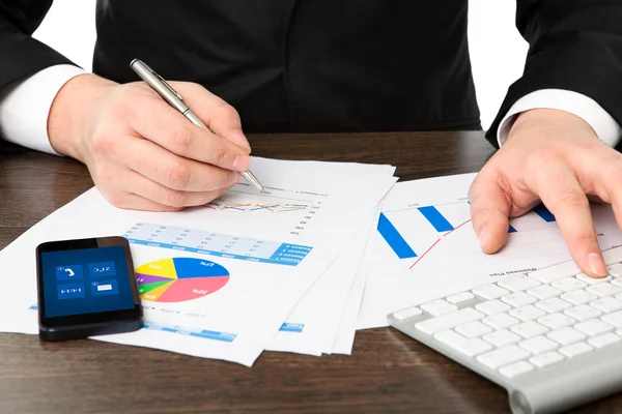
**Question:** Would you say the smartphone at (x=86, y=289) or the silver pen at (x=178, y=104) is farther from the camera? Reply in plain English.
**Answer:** Ranking the smartphone at (x=86, y=289) and the silver pen at (x=178, y=104) by depth, the farther comes out as the silver pen.

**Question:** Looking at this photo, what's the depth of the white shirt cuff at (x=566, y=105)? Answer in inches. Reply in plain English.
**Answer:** From the viewpoint of this photo, the white shirt cuff at (x=566, y=105) is 36.1 in away.

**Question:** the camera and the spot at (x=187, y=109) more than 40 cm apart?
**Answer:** yes

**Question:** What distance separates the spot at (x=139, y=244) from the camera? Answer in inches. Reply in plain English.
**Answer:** Along the camera's viewing axis, the spot at (x=139, y=244) is 31.1 in out.

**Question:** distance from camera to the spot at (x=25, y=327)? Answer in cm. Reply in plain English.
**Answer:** From where the picture was taken, the spot at (x=25, y=327) is about 69.3 cm away.

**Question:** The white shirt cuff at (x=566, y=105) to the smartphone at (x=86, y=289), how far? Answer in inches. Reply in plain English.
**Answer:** From the white shirt cuff at (x=566, y=105) to the smartphone at (x=86, y=289) it is 16.4 in.

